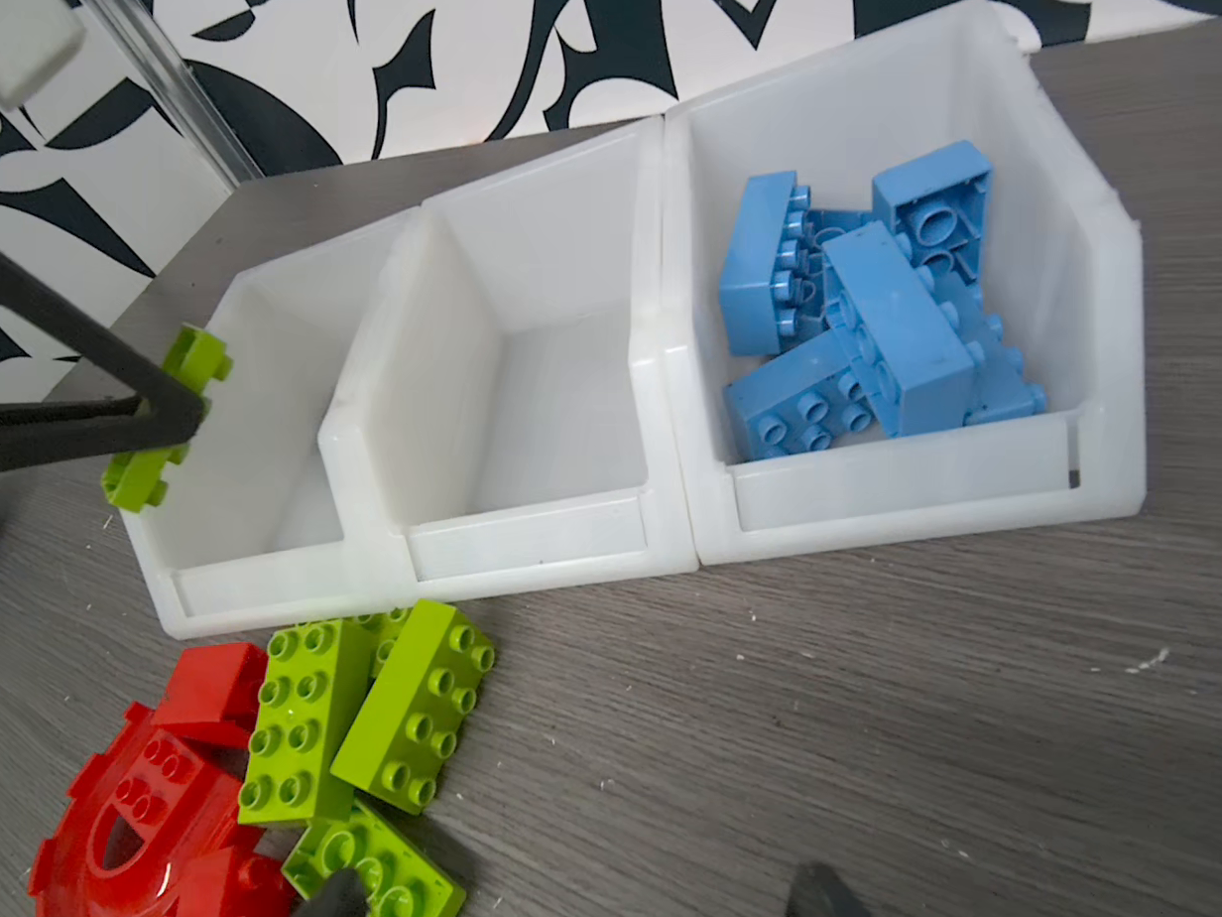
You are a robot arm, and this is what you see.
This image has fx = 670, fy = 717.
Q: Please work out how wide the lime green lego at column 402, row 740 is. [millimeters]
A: Approximately 34 millimeters
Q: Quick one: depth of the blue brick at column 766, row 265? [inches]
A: Approximately 9.3 inches
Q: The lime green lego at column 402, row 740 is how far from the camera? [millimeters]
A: Approximately 225 millimeters
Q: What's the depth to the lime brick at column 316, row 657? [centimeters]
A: Approximately 24.1 centimeters
